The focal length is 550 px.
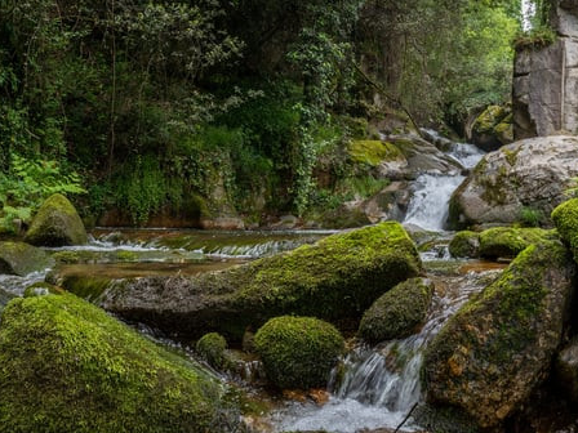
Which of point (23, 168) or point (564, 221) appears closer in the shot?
point (564, 221)

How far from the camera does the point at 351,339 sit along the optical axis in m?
4.84

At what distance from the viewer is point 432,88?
23163mm

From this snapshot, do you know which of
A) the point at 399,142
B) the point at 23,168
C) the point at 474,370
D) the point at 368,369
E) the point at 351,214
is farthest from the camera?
the point at 399,142

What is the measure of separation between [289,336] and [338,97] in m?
15.7

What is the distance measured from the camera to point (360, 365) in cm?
447

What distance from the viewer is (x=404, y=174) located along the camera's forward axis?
16.7 meters

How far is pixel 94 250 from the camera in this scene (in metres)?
8.93

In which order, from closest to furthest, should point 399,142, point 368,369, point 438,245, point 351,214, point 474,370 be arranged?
point 474,370, point 368,369, point 438,245, point 351,214, point 399,142

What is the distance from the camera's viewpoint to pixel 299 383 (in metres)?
4.40

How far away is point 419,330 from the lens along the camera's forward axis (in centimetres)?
458

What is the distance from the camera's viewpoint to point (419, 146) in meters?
19.8

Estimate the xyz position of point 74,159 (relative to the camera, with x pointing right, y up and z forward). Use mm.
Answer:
(-5223, 1397, 13086)

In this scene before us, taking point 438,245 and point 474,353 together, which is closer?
point 474,353

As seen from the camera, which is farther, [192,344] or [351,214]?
[351,214]

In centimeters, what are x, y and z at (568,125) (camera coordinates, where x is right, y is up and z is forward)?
(882, 286, 1879)

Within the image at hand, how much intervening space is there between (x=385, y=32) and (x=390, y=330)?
1654 cm

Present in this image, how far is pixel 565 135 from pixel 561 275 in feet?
31.5

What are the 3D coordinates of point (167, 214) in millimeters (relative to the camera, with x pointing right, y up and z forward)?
(-2980, 44, 13278)

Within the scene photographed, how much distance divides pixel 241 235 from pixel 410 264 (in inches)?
274

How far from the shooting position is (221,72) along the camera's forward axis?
1562 cm

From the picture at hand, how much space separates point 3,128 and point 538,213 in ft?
36.2

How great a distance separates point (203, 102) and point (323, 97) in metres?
3.29
